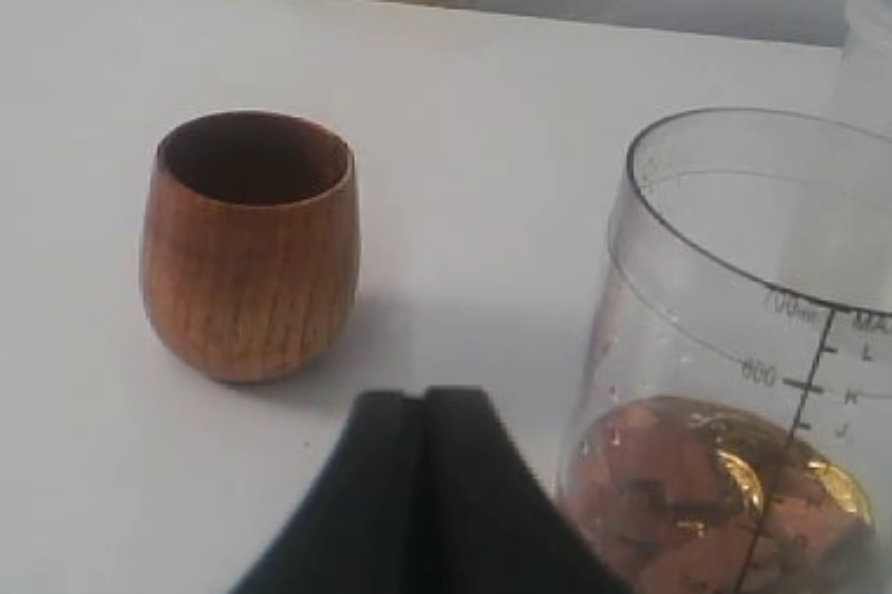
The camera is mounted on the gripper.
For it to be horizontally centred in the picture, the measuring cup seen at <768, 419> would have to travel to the left.
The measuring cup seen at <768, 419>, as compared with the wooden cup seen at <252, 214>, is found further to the right in the image.
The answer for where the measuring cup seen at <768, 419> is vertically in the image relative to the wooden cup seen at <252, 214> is down.
